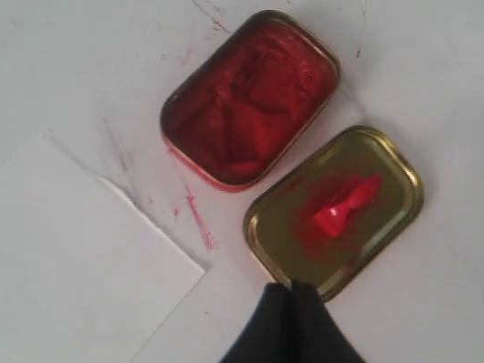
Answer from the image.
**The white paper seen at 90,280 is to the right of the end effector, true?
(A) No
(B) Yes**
(A) No

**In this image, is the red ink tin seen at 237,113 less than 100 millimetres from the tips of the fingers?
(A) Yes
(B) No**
(B) No

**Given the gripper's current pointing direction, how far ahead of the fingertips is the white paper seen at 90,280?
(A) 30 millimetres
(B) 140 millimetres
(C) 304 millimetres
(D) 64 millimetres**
(B) 140 millimetres

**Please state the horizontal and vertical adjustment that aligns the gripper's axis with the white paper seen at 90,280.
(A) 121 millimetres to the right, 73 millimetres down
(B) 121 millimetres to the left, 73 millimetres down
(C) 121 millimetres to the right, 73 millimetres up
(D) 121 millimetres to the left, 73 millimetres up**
(B) 121 millimetres to the left, 73 millimetres down

